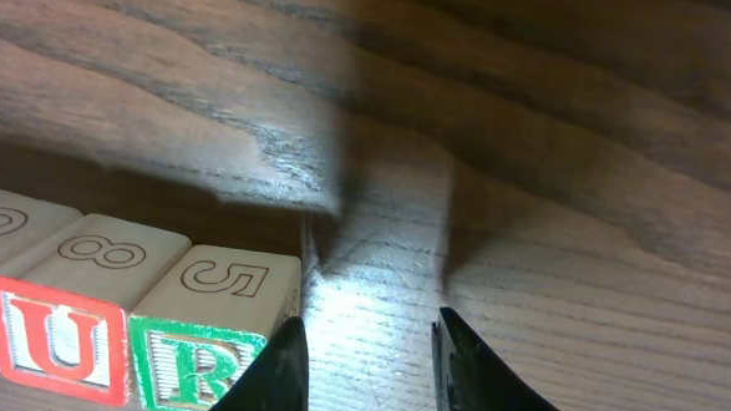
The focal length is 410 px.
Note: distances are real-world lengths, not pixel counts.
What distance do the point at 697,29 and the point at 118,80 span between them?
125 mm

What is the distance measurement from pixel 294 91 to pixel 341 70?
0.47 inches

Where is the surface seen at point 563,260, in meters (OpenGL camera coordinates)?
(0.050, -0.014, -0.103)

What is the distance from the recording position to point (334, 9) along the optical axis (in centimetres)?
8.4

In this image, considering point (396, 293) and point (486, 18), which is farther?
point (396, 293)

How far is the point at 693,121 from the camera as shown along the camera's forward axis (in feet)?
0.29

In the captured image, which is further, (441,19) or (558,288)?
(558,288)

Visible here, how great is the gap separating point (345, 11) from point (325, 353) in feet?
0.30

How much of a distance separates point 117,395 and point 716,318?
0.491 ft

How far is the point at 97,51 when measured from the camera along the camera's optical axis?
0.09m

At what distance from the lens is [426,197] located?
0.10 m

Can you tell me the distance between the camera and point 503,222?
0.328 ft

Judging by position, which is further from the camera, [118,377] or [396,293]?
[396,293]

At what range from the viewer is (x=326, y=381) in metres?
0.12

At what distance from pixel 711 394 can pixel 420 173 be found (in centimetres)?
10.7

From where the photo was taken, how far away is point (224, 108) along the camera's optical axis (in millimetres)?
94

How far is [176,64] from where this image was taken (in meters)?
0.09

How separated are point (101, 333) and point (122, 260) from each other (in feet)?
0.05

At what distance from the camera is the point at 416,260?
0.11 meters

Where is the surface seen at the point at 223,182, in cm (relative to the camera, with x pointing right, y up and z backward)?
(-3.6, 0.6, -10.1)

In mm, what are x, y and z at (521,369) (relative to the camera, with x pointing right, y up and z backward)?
(45, -48, -118)
